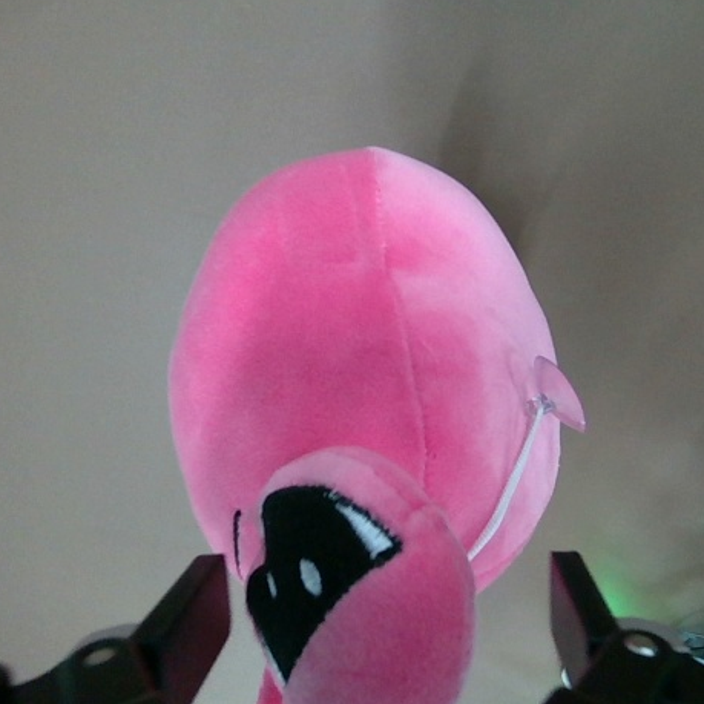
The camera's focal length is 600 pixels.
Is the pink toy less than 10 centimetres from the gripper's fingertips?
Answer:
yes
